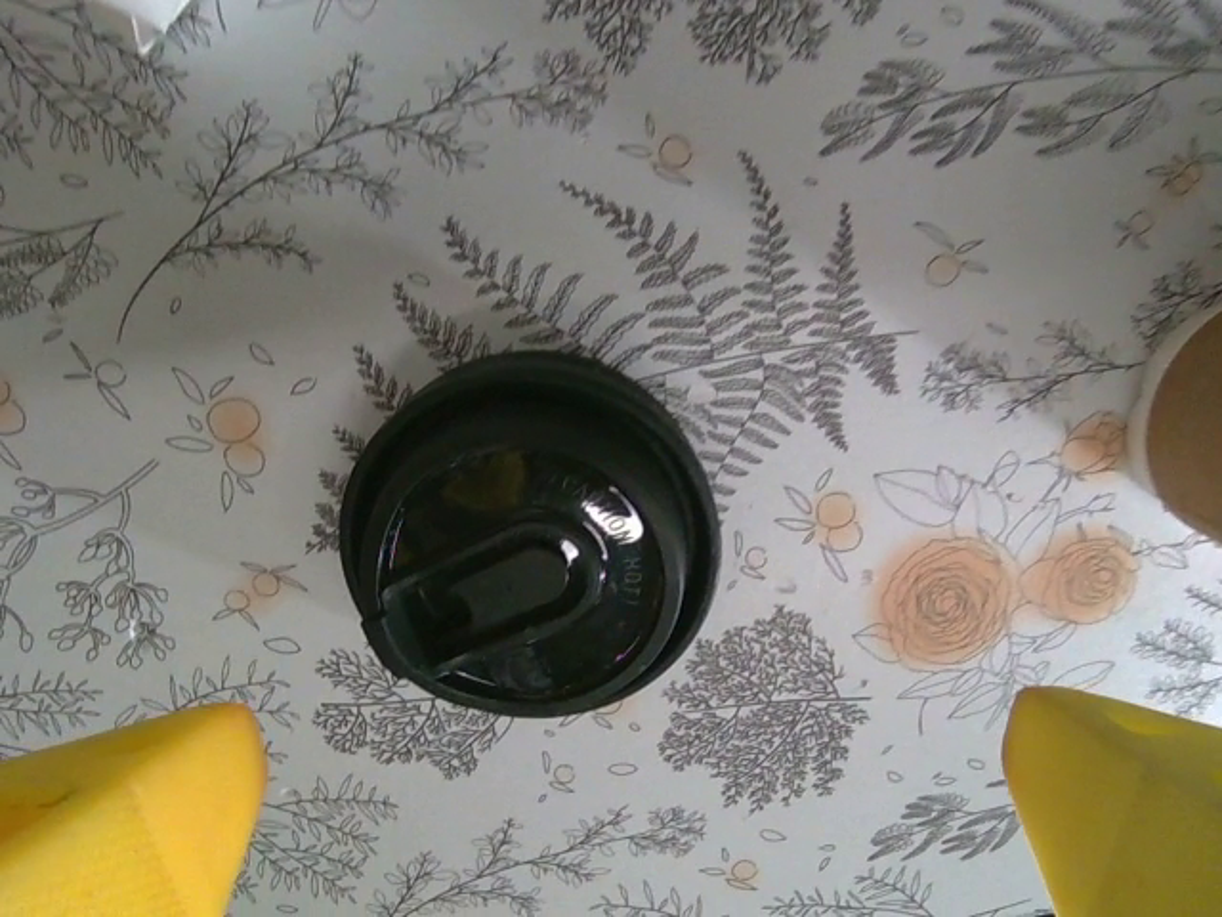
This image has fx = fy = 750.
<question>Which way should I push the black lid to get it farther from the lidless beige paper cup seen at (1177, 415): left or right, from the camera's view?</question>
<answer>left</answer>
<question>Which way should a wrist camera swing, left or right, to re-center its view from the lidless beige paper cup to the black lid?</question>
<answer>left</answer>
